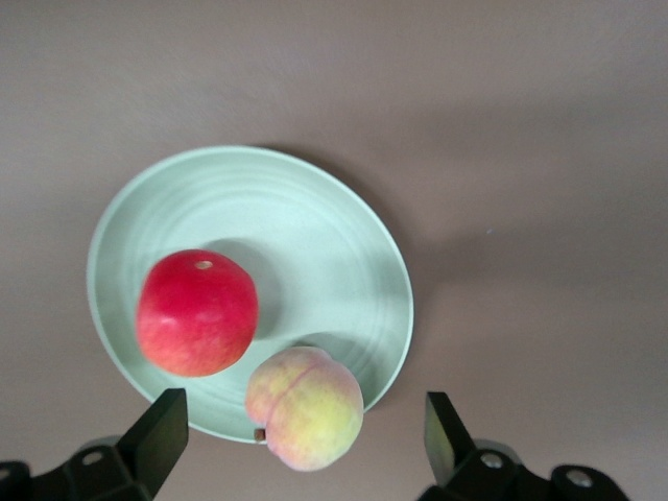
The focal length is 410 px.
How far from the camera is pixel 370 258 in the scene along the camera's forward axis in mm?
280

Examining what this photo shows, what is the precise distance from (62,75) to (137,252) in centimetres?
12.5

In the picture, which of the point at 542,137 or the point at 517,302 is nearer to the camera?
the point at 542,137

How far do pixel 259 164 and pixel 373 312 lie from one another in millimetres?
130

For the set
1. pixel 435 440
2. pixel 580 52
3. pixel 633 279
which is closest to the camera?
pixel 435 440

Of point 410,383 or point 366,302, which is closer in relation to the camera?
point 366,302

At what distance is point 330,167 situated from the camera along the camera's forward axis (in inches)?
10.68

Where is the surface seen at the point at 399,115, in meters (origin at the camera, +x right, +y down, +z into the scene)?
(0.040, -0.087, 0.257)

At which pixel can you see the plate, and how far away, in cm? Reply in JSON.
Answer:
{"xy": [313, 252], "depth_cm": 28.6}

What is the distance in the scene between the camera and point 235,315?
0.802 feet

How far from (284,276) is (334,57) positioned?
150 millimetres

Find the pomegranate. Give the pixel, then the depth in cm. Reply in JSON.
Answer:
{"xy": [197, 311], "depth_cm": 23.2}

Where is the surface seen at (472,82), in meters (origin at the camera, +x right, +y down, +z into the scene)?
(0.084, -0.104, 0.247)

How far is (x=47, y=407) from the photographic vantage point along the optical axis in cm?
35.7

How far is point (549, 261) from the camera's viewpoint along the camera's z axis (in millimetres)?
280

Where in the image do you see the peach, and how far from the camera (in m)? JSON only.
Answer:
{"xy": [305, 408], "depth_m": 0.238}

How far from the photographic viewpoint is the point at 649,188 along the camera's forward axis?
0.850 feet

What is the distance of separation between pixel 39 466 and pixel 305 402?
1.051 feet

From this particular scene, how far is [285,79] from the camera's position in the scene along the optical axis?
0.255m

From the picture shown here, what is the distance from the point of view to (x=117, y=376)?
0.341m
